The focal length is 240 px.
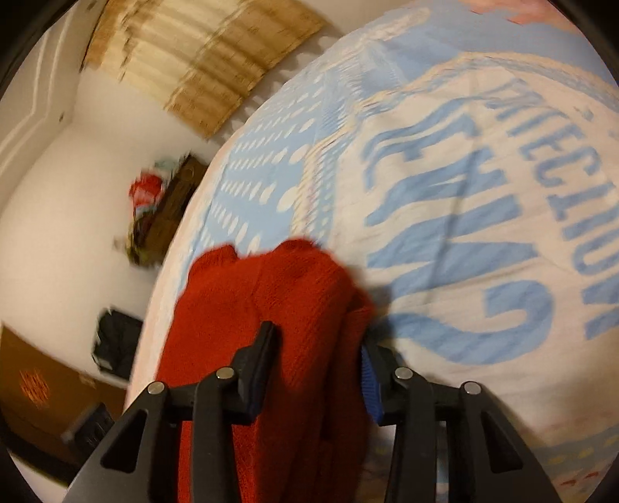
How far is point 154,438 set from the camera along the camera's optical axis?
0.140 ft

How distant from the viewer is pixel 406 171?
12.7 cm

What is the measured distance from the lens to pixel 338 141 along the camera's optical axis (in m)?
0.203

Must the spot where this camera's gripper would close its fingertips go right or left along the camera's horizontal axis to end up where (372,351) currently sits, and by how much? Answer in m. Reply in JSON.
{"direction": "right", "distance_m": 0.023}

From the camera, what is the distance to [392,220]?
12.3 cm

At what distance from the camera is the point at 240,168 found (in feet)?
1.599

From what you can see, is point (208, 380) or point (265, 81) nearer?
point (208, 380)

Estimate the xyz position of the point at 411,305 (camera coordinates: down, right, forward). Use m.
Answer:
(0.017, 0.044, 0.098)

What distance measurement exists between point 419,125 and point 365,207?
7.5 cm

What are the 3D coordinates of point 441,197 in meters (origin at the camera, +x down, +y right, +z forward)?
(-0.035, 0.066, 0.104)

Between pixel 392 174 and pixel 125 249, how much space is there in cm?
238.4

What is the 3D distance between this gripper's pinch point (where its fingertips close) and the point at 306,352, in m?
0.042

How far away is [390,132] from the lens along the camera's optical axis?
15.2 centimetres

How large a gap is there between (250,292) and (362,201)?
90 mm

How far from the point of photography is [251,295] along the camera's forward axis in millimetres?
138

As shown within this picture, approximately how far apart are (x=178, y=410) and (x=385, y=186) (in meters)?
0.154

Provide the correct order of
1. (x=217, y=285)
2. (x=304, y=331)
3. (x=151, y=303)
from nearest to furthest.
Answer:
1. (x=304, y=331)
2. (x=217, y=285)
3. (x=151, y=303)

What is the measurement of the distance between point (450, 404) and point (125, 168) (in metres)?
3.100

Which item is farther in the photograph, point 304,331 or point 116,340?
point 116,340

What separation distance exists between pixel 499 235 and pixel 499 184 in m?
0.028

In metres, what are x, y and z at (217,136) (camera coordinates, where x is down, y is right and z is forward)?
(-1.265, -0.908, 1.927)

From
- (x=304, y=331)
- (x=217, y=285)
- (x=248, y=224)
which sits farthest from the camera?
(x=248, y=224)

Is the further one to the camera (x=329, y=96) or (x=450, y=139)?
(x=329, y=96)

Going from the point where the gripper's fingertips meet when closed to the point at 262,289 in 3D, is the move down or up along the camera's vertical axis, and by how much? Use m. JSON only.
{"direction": "up", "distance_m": 0.024}

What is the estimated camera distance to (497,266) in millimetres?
74

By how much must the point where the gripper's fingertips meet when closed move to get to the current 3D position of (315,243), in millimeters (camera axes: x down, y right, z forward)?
(-52, 1, 35)

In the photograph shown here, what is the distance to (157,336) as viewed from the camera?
503 millimetres
